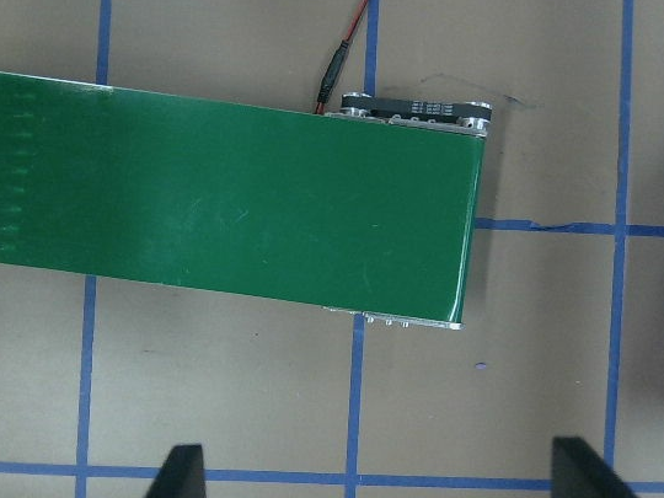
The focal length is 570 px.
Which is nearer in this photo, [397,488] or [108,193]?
[108,193]

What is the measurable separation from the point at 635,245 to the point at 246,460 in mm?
411

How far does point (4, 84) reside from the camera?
0.45 m

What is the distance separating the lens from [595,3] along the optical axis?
52.1cm

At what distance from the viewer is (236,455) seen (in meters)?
0.52

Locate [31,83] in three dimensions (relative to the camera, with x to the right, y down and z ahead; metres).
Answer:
(-0.237, -0.131, 0.446)

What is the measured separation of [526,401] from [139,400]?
356 mm

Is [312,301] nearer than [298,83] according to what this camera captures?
Yes

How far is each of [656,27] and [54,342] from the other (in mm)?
625

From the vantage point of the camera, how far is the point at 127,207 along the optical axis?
1.465 feet

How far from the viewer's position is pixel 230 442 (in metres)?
0.52

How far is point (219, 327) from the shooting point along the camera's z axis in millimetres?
520

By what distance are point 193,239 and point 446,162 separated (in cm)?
20.9

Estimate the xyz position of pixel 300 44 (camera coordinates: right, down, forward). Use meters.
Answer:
(-0.029, -0.187, 0.516)

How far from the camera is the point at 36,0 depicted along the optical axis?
20.06 inches

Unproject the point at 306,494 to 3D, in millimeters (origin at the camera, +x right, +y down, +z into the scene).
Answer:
(-23, 226, 525)

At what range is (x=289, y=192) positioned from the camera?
17.69 inches

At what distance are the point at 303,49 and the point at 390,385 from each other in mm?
318

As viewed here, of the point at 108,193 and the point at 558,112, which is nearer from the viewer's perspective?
the point at 108,193

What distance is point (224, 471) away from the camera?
523 mm

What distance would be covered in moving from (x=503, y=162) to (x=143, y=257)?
327 millimetres
